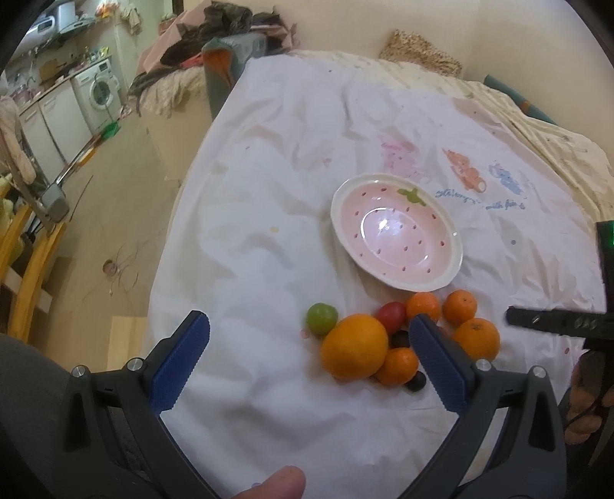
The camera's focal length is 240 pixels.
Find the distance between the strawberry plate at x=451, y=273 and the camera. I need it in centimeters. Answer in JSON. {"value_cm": 26.2}
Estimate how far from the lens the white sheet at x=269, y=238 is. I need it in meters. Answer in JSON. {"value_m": 0.271}
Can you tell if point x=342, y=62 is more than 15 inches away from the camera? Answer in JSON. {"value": true}
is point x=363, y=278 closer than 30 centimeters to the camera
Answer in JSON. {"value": true}
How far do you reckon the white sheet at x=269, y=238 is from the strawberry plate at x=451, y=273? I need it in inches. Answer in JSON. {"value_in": 9.2}
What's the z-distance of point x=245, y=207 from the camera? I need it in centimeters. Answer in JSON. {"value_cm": 29.0}
